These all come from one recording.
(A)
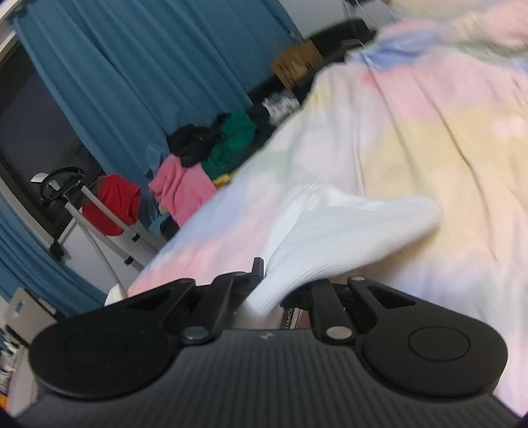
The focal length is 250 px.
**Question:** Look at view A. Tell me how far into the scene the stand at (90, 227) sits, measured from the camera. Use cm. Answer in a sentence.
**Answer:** The range from the camera to the stand at (90, 227) is 86.0 centimetres.

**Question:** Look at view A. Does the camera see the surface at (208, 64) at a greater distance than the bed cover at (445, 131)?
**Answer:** Yes

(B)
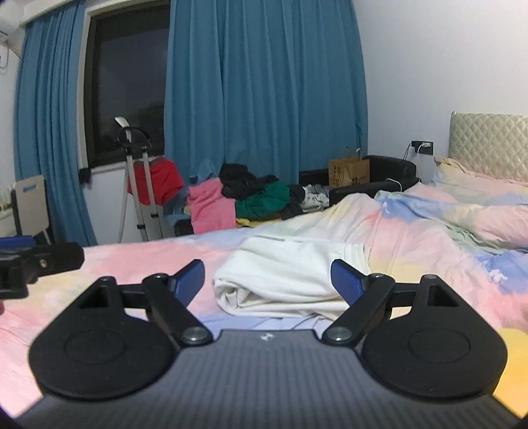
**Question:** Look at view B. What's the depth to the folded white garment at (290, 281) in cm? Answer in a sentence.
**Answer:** The camera is separated from the folded white garment at (290, 281) by 49.0 centimetres.

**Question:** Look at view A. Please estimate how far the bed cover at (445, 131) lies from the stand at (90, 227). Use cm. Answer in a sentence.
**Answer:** As the crow flies, the bed cover at (445, 131) to the stand at (90, 227) is 121.3 centimetres.

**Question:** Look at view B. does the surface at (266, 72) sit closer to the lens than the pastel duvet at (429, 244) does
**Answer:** No

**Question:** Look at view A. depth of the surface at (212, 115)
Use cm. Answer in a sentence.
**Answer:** The range from the camera to the surface at (212, 115) is 142.3 centimetres.

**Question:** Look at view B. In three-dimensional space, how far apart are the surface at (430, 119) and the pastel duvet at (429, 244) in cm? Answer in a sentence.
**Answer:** The vector from the surface at (430, 119) to the pastel duvet at (429, 244) has a length of 113.8 centimetres.

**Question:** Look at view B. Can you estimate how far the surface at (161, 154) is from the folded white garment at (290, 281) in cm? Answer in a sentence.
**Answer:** The surface at (161, 154) lies at a distance from the folded white garment at (290, 281) of about 149.1 centimetres.

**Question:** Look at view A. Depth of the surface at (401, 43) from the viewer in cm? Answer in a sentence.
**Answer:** Judging by eye, the surface at (401, 43) is 52.7 centimetres from the camera.

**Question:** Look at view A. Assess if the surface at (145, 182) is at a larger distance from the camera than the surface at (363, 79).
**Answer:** Yes

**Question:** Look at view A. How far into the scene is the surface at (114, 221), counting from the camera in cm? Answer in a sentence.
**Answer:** The distance from the camera to the surface at (114, 221) is 107.2 centimetres.

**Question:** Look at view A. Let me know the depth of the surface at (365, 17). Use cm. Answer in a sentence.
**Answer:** The camera is separated from the surface at (365, 17) by 96.3 centimetres.

